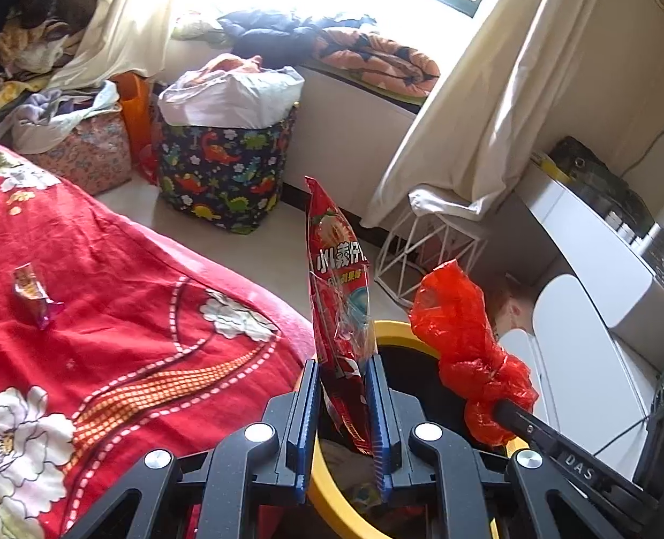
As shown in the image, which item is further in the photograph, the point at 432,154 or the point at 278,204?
the point at 278,204

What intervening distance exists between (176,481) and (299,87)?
1.241 meters

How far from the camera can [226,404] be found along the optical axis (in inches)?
9.29

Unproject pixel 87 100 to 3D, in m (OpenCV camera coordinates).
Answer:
(-0.962, -0.688, 0.903)

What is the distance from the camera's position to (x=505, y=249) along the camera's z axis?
50.95 inches

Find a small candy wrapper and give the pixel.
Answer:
(33, 291)

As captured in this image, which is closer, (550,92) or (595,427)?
(595,427)

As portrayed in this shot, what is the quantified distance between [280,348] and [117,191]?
4.246 feet

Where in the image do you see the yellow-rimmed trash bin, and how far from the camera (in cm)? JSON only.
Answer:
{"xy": [340, 509], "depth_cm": 18.1}

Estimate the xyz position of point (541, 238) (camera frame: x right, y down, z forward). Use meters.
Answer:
(0.911, -0.151, 1.231)

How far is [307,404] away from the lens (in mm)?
91

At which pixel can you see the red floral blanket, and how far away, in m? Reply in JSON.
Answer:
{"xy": [98, 338], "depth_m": 0.226}

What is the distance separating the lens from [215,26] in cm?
117.5

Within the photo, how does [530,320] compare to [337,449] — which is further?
[530,320]

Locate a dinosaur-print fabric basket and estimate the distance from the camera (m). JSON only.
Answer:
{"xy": [222, 166], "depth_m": 1.028}

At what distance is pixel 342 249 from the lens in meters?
0.119

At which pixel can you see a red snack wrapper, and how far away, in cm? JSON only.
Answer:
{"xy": [337, 272], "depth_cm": 11.7}

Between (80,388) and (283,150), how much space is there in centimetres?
111.8

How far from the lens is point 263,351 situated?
0.293 metres

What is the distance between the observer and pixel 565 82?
0.845m

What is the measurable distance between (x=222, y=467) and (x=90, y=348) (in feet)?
0.756

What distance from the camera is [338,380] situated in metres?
0.109
